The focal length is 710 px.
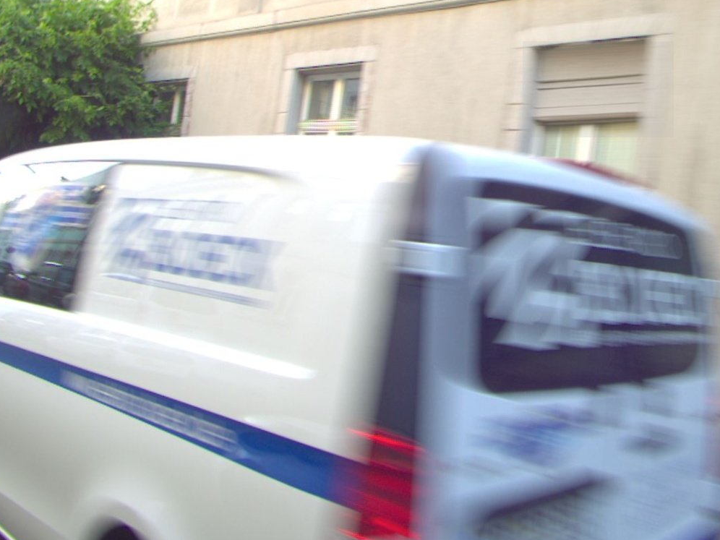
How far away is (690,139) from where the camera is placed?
5070mm

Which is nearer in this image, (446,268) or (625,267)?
(446,268)

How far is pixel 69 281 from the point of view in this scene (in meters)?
2.67

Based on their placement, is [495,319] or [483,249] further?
[495,319]

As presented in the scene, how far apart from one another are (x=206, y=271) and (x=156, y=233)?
1.14 ft

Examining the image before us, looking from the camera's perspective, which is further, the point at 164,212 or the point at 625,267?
the point at 164,212

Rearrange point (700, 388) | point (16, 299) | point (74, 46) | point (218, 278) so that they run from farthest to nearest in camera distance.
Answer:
point (74, 46) > point (16, 299) > point (700, 388) > point (218, 278)

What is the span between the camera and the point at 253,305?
6.12 feet

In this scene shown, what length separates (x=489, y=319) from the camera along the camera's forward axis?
1626 mm

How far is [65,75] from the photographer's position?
9.35 m

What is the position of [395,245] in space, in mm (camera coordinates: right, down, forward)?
(83, -51, 1561)

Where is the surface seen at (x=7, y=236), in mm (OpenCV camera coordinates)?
(-1432, -131, 3310)

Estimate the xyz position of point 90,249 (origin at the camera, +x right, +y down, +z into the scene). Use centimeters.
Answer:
(-90, -6, 268)

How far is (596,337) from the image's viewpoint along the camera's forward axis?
6.20 feet

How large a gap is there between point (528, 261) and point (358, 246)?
18.5 inches

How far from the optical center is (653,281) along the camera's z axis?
212cm

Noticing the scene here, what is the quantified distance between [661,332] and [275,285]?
1204 millimetres

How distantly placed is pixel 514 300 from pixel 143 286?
1211mm

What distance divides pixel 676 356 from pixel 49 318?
2.22m

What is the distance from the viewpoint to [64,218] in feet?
9.62

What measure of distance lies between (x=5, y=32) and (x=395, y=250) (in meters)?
8.95

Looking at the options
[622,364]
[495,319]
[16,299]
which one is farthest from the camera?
[16,299]

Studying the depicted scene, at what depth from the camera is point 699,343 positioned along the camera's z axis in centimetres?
229
